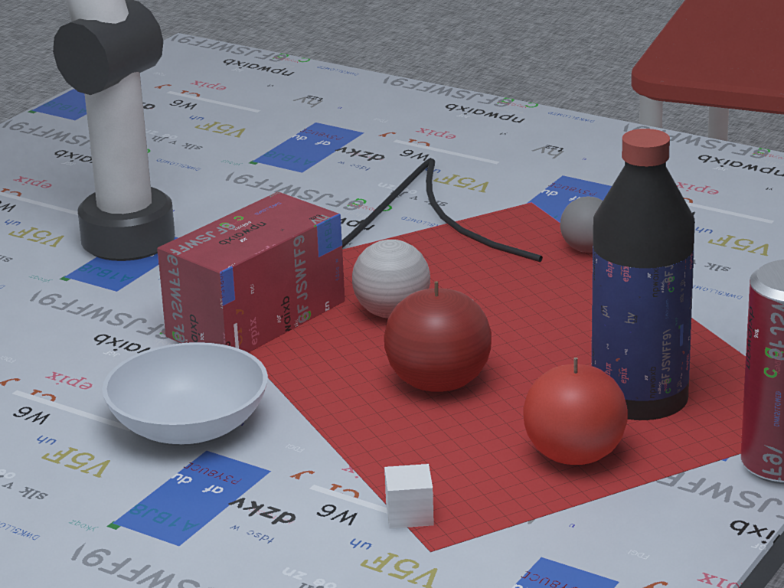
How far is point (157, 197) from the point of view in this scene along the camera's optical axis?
161.4 cm

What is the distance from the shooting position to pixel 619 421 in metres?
1.29

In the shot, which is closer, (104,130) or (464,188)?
(104,130)

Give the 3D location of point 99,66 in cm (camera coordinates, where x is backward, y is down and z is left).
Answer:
(-152.0, -16.7, 21.6)

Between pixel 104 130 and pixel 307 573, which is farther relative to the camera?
pixel 104 130

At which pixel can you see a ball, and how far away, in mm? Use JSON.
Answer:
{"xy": [388, 276], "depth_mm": 1461}

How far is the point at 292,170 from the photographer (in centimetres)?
174.0

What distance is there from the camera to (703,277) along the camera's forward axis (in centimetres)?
153.8

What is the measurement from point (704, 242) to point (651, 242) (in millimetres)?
304

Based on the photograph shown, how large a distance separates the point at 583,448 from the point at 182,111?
0.71 meters

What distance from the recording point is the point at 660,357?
133.7 cm

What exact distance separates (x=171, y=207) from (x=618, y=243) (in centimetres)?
43.8

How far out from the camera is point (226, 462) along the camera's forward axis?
4.363 feet

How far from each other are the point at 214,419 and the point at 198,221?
0.37m

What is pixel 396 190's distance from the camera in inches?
66.23

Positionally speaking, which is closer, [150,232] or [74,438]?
[74,438]

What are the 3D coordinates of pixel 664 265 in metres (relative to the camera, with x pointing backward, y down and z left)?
(-1.307, -0.018, -0.173)

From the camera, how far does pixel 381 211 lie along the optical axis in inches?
65.14
